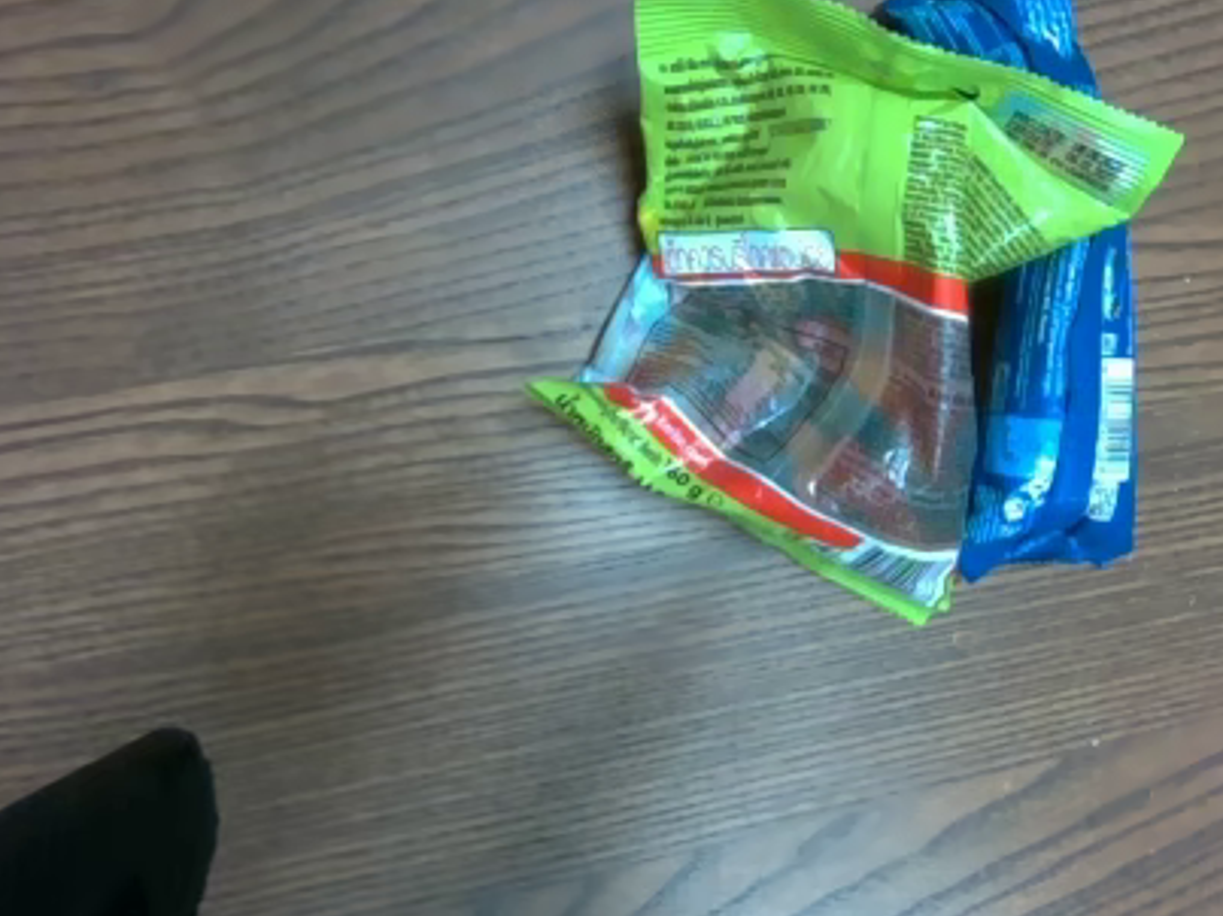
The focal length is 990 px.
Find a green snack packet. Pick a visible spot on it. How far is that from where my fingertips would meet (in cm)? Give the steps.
Where the fingertips would meet: pixel (708, 789), depth: about 9.5 cm
Green snack packet: pixel (878, 165), depth: about 24.6 cm
Ahead = object depth - fingertip depth = 24.6 - 9.5 = 15.1 cm
Right of the fingertips: about 4.1 cm
Down from the fingertips: about -10.3 cm
Straight-line distance = sqrt(ahead^2 + right^2 + down^2) = sqrt(15.1^2 + 4.1^2 + (-10.3)^2) = 18.7 cm
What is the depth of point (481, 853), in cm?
28.1
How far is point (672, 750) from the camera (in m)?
0.292
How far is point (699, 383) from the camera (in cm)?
26.8
